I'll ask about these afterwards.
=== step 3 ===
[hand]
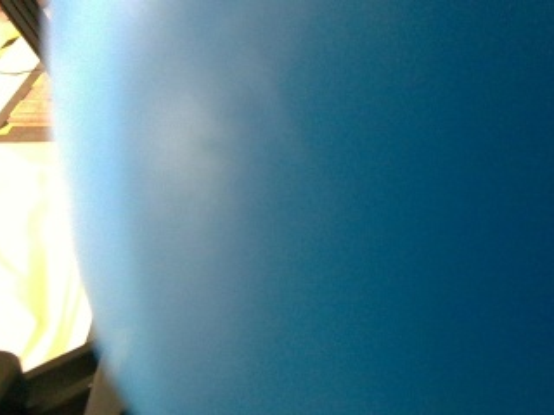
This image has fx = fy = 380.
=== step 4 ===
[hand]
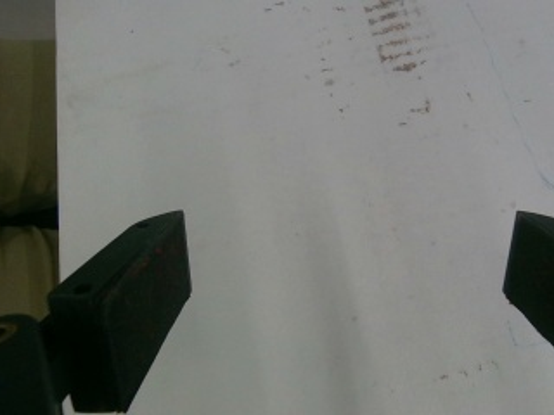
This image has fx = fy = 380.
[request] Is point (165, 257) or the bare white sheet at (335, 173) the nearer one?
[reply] point (165, 257)
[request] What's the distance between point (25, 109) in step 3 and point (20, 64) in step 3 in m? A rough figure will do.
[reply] 0.3 metres
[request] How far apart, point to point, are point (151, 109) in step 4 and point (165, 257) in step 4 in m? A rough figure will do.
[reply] 0.2 metres
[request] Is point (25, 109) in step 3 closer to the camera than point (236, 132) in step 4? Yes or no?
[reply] no
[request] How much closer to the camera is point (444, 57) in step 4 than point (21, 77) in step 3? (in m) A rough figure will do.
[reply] 1.3 metres
